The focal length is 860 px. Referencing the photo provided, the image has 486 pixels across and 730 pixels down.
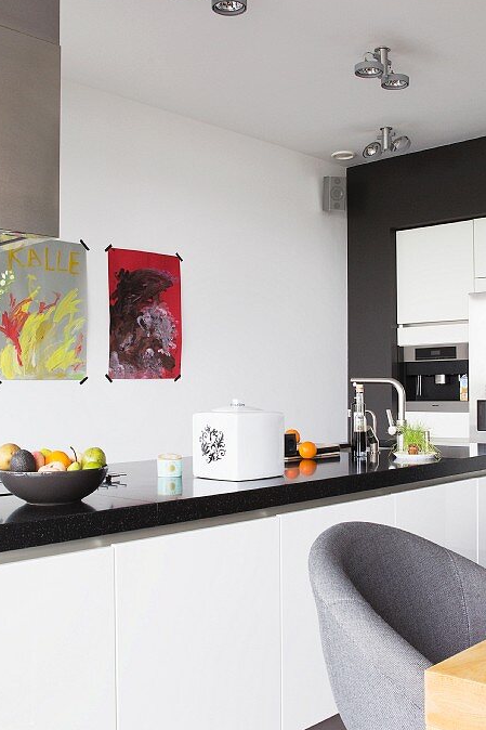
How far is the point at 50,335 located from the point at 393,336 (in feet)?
8.22

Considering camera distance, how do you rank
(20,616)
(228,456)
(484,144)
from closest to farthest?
(20,616)
(228,456)
(484,144)

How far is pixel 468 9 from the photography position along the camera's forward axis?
3616 millimetres

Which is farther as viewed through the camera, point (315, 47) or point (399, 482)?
point (315, 47)

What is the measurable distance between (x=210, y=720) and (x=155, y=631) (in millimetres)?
329

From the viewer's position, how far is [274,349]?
18.4ft

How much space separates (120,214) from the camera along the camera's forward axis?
4759 millimetres

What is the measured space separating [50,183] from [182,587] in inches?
49.1

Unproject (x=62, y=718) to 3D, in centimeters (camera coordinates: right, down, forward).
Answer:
(-39, 76, 189)

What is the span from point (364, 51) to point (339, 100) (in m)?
0.67

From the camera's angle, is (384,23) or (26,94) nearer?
(26,94)

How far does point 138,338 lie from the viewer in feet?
15.8

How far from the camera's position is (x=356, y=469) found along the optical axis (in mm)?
2768

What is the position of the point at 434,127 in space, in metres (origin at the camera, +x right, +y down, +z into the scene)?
(1.18, -1.47, 5.21)

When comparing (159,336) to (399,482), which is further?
(159,336)

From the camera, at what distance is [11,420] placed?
4256 mm

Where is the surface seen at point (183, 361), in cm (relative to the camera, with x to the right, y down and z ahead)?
(-35, -2, 505)

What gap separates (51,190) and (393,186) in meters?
3.75

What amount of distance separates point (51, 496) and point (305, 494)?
753mm

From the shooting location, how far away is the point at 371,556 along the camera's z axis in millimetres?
1753

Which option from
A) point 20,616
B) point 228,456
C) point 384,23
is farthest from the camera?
point 384,23

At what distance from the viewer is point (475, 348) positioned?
536 cm

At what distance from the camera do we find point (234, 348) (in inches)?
211
